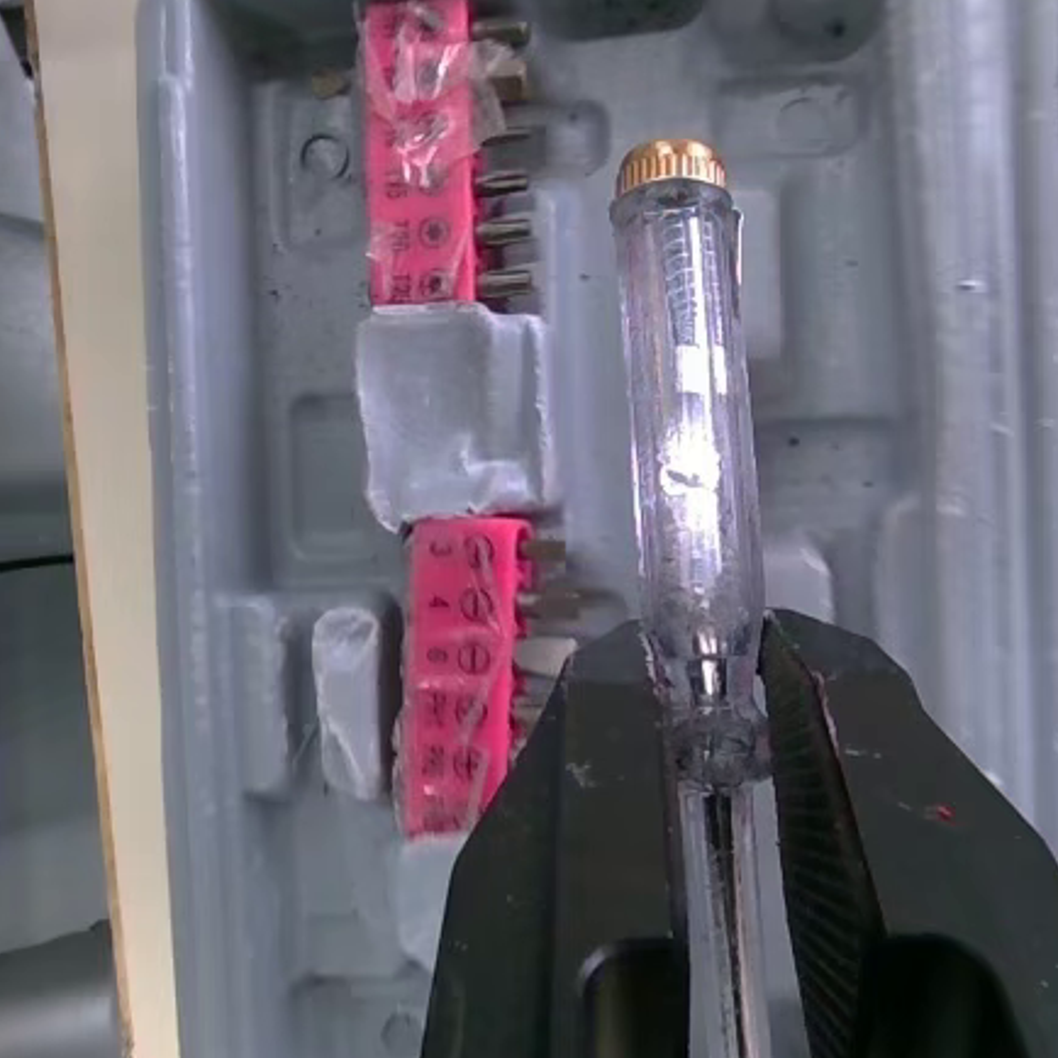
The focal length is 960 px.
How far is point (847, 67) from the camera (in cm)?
13.5
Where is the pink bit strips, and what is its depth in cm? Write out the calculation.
Pixel: (430, 157)
Opposite edges: (367, 150), (474, 147)
Span in pixels = √((474 - 367)² + (150 - 147)²) = 107 px
Physical span ≈ 1.6 cm
Depth = focal length × physical span / span in pixels = 960 × 1.6 / 107 = 14.4 cm
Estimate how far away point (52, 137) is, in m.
0.16
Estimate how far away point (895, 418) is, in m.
0.13
